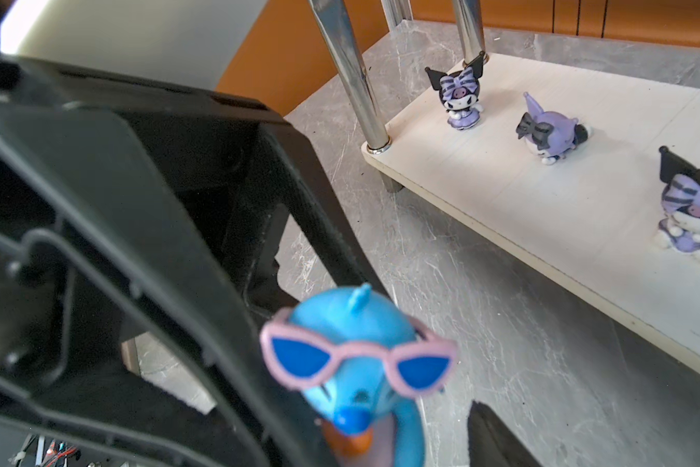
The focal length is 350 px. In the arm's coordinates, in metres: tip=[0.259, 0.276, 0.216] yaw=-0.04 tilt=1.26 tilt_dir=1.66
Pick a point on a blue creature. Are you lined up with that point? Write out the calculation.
Blue creature: pixel (359, 389)
Spot straight below the gripper: (345, 422)
Offset right in the image ≈ 0.018 m
Offset up in the image ≈ -0.009 m, ignoring height (the point only appears above the landing spot because of the viewpoint)
Image right, in the arm's axes = (cos(yaw), sin(yaw)) = (cos(-0.04), sin(-0.04)) = (0.999, -0.040)
Image up, in the arm's axes = (-sin(yaw), cos(yaw)) = (0.040, 0.999)
Move = offset right * image right + offset up * image up = 0.018 * (0.999, -0.040) + (-0.009) * (0.040, 0.999) = (0.018, -0.010) m
New position = tip + move = (0.259, 0.276) + (0.018, -0.010) = (0.277, 0.266) m
Length of the move = sqrt(0.018^2 + (-0.010)^2) = 0.021 m
Lined up (within 0.02 m)? 0.021 >= 0.02, so no
